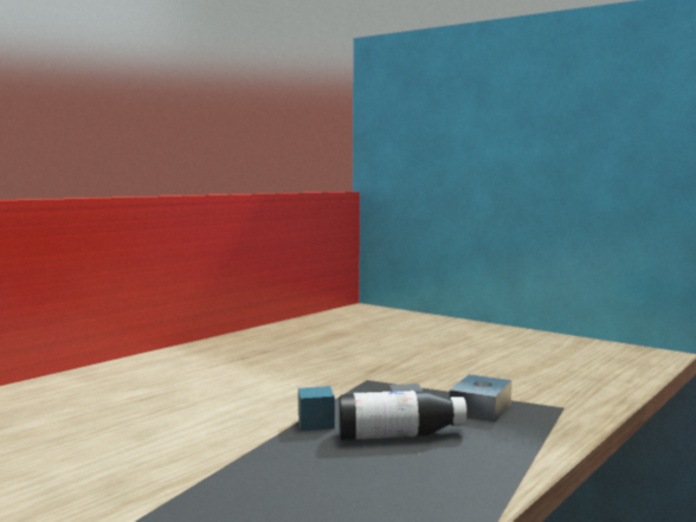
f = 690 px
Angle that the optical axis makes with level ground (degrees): 7
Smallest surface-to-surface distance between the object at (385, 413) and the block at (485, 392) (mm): 33
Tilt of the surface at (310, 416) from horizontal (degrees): 90
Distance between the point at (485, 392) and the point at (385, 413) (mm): 139
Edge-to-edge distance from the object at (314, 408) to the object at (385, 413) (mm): 7
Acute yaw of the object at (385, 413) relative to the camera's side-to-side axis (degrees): 5
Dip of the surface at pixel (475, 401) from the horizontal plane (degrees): 90
